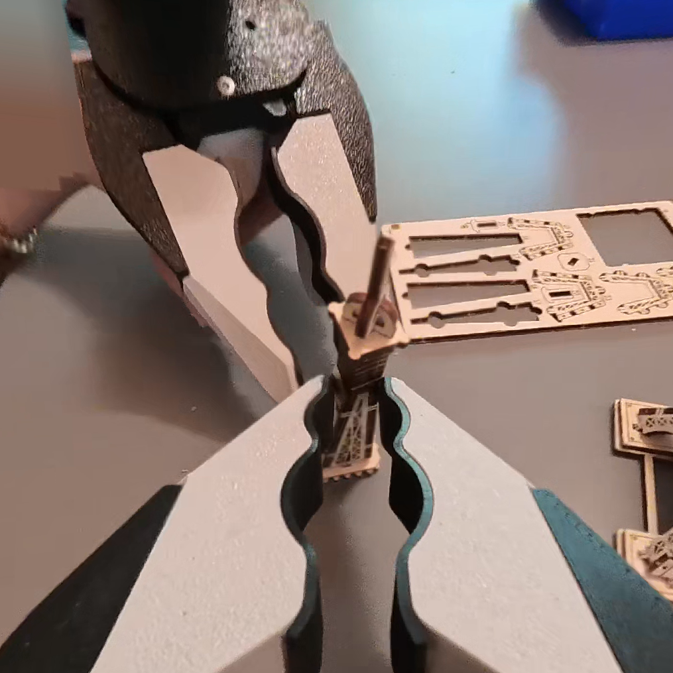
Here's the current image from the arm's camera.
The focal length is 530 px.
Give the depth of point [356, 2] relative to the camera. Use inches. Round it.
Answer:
23 inches
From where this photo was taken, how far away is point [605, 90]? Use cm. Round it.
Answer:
43 centimetres
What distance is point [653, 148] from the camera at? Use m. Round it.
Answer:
0.36 metres
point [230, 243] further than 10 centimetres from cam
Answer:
yes
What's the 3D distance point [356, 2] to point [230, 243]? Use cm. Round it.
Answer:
48 centimetres
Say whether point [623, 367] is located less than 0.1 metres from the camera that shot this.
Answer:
no
